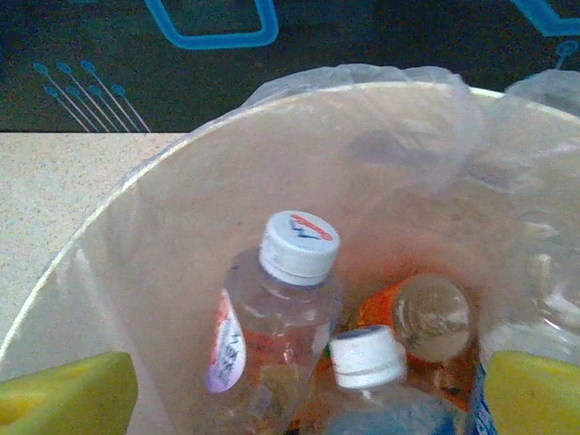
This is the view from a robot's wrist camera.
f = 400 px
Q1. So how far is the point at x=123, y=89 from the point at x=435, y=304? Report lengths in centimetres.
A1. 47.7 centimetres.

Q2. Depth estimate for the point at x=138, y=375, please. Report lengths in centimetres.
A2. 20.5 centimetres.

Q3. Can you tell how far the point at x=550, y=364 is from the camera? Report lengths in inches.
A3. 3.1 inches.

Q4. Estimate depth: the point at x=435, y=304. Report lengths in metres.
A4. 0.258 metres.

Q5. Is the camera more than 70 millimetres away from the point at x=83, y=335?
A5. Yes.

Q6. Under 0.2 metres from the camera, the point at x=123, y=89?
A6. No.

